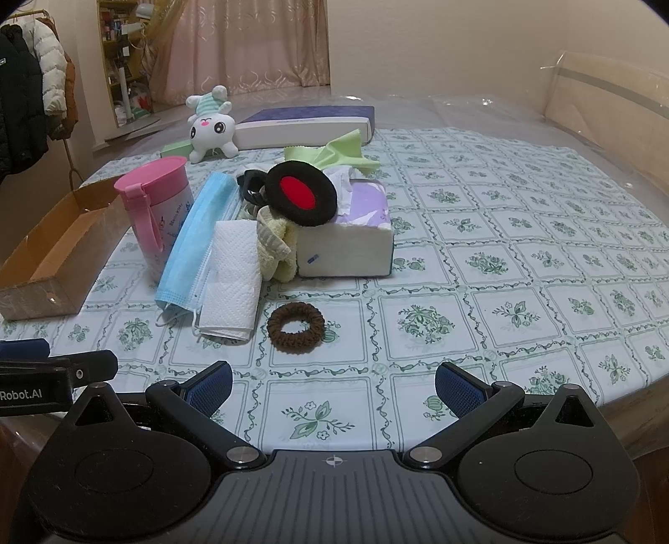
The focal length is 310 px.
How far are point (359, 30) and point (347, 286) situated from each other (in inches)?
57.17

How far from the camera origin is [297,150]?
40.4 centimetres

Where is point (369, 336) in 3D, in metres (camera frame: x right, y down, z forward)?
(0.032, 0.043, 0.277)

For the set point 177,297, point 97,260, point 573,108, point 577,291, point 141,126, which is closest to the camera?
point 177,297

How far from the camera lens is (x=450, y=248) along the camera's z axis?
371mm

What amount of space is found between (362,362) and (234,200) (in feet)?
0.78

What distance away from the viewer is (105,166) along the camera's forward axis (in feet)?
2.54

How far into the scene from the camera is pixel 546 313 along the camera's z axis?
279 mm

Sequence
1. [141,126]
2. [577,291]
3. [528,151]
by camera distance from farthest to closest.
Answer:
[141,126], [528,151], [577,291]

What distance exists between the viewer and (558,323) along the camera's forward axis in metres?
0.27

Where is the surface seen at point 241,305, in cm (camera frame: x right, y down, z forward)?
(-8.5, 1.6, 27.8)

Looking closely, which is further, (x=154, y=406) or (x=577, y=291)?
(x=577, y=291)

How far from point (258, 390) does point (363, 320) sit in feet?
0.38

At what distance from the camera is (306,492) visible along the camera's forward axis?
50 millimetres

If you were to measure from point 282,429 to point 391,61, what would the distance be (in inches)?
63.04

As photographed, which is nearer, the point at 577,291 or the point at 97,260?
the point at 577,291

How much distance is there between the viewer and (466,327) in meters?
0.28

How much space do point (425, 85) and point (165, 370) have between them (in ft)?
5.34

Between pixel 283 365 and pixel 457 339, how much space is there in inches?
6.20

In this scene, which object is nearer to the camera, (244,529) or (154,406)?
(244,529)

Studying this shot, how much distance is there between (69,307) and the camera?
30.0cm

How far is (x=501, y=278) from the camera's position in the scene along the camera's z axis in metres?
0.32

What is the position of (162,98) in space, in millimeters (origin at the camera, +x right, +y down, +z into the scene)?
(-1353, -1488, 1850)
